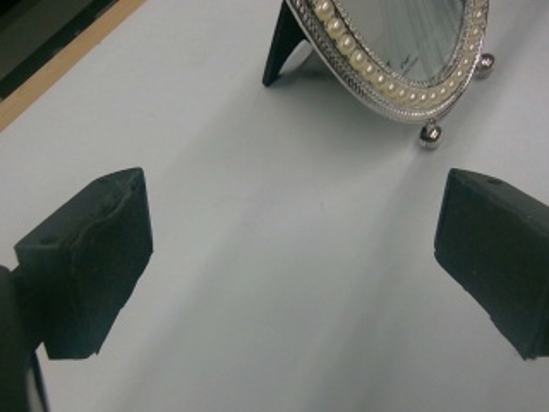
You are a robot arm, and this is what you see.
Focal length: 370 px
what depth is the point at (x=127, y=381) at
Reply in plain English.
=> Roughly 16.5 cm from the viewpoint.
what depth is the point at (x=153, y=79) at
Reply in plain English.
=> Roughly 29.7 cm from the viewpoint.
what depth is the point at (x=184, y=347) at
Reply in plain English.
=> Roughly 16.7 cm from the viewpoint.
